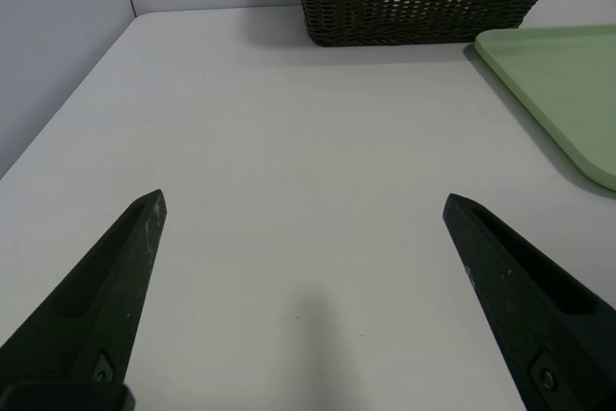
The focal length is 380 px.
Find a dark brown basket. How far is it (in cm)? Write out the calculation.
Pixel: (347, 22)
Edges: (305, 23), (520, 23)
Size in the image = 520 - 305 = 215 px
Real size ≈ 23.7 cm
Distance = focal length * real size / size in the image = 380 * 23.7 / 215 = 41.9 cm
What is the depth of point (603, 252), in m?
0.21
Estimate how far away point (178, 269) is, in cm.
21.8
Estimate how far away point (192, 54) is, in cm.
44.3
